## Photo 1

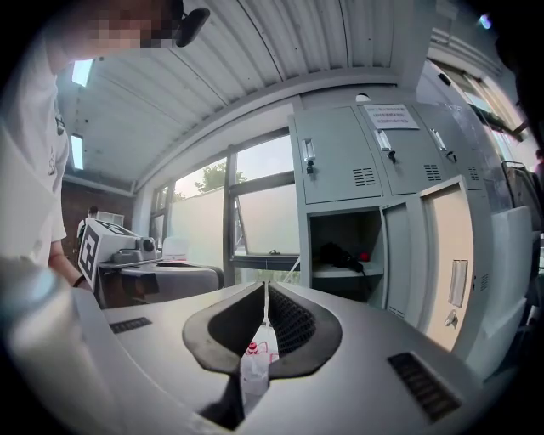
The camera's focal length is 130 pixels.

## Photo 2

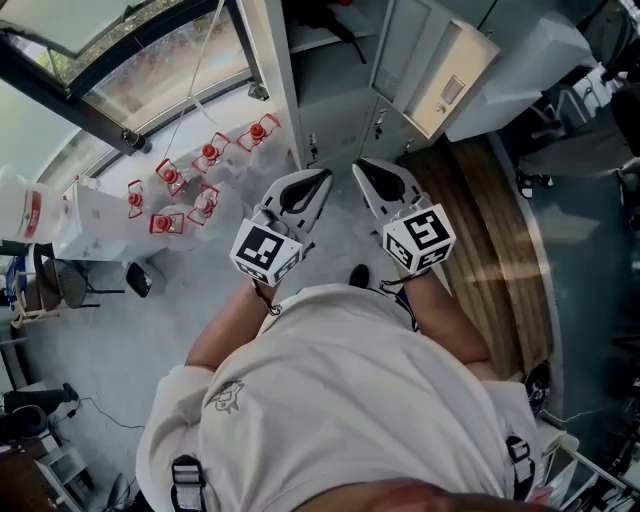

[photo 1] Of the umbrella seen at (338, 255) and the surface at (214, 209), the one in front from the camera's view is the umbrella seen at (338, 255).
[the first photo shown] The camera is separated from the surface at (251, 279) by 1.40 m.
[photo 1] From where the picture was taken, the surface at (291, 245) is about 1.30 m away.
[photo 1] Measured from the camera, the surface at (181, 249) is 1.01 m away.
